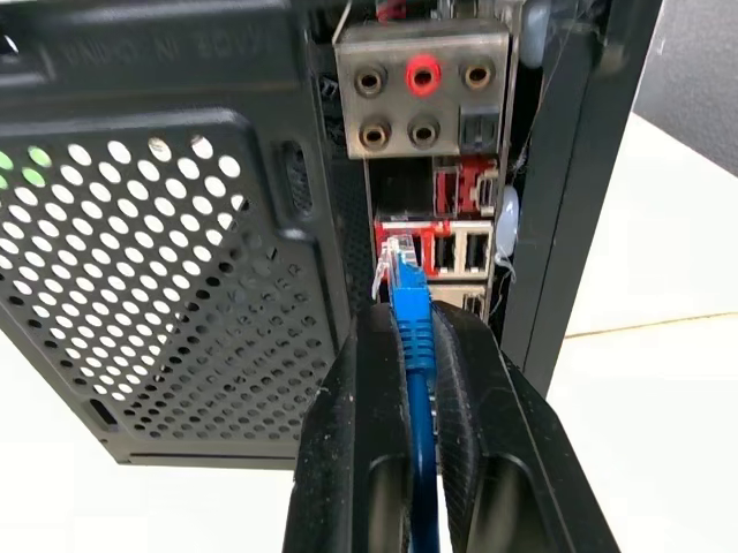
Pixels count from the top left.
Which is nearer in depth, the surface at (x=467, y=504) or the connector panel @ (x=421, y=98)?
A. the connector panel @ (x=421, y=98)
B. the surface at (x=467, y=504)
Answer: B.
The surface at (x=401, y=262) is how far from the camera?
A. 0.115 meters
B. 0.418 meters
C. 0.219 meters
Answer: A.
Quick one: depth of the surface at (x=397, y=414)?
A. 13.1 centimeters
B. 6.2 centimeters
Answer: B.
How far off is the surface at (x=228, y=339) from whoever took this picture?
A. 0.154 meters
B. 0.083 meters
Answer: A.
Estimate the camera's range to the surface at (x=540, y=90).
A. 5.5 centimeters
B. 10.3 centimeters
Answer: B.
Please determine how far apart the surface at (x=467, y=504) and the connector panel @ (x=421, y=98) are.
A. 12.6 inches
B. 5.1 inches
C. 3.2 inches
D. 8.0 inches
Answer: C.
